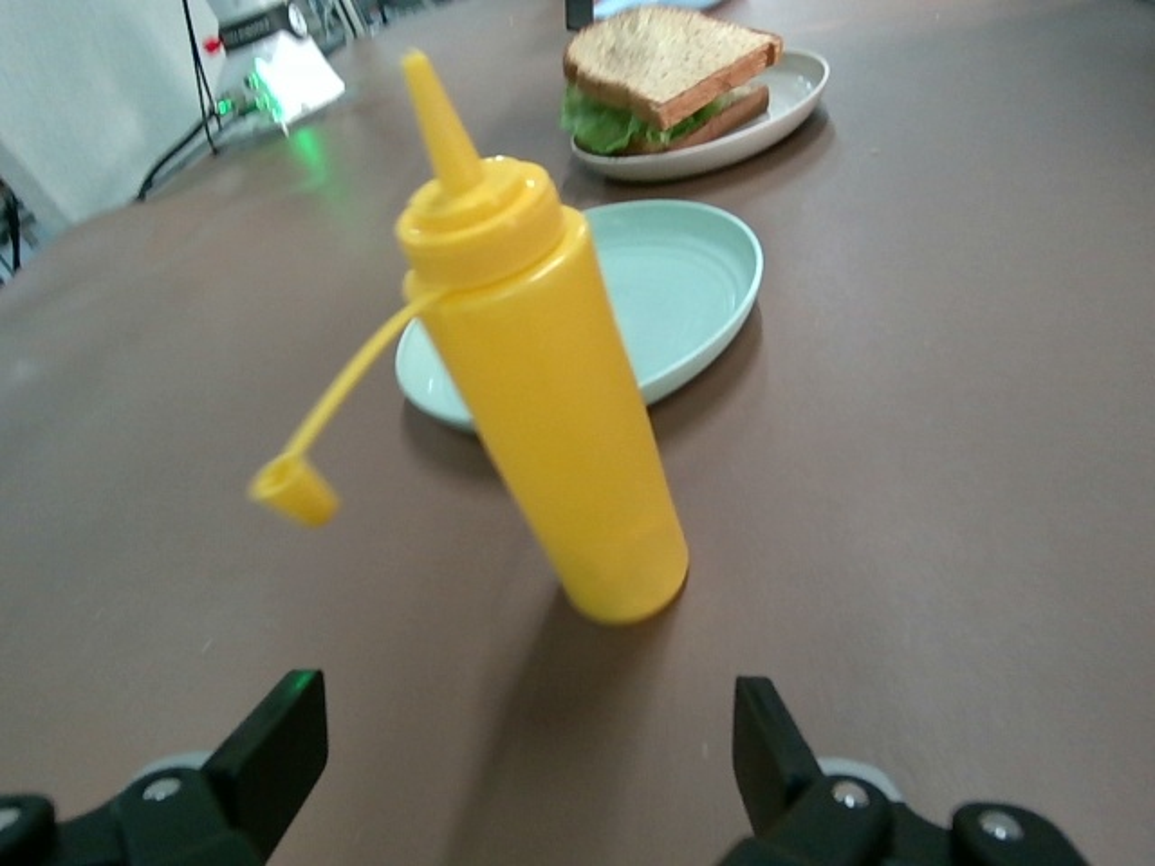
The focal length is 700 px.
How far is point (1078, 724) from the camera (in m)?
0.179
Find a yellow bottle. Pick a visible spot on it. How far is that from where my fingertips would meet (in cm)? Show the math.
Where the fingertips would meet: pixel (536, 690), depth ≈ 16.4 cm
Yellow bottle: pixel (524, 332), depth ≈ 15.9 cm
Ahead = object depth - fingertip depth = 15.9 - 16.4 = -0.5 cm
Right of the fingertips ≈ -0.2 cm
Down from the fingertips ≈ -8.3 cm
Distance = sqrt(ahead^2 + right^2 + down^2) = sqrt((-0.5)^2 + (-0.2)^2 + (-8.3)^2) = 8.3 cm
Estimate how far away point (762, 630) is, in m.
0.225
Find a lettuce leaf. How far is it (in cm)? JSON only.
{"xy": [603, 130], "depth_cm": 51.5}
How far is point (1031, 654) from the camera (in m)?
0.195
